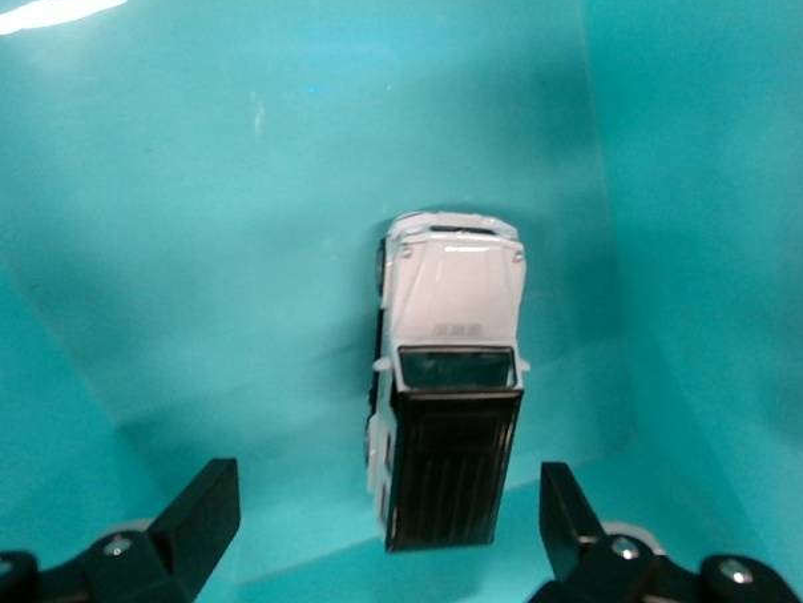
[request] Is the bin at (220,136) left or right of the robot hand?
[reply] left
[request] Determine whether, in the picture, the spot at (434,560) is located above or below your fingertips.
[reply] below
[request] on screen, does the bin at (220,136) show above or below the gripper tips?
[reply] above
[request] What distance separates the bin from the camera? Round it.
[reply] roughly 17 cm
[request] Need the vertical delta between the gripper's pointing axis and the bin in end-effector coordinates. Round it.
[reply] 11 cm up
